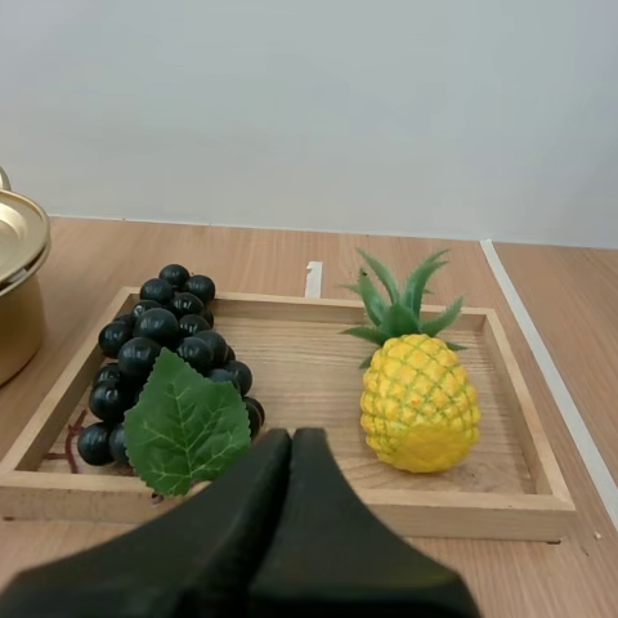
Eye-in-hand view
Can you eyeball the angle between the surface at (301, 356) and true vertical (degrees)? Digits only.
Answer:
90
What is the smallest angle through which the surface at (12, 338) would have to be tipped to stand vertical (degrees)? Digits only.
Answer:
12
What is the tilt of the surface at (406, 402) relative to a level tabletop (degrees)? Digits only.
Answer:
39
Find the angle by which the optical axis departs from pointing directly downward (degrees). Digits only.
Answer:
55
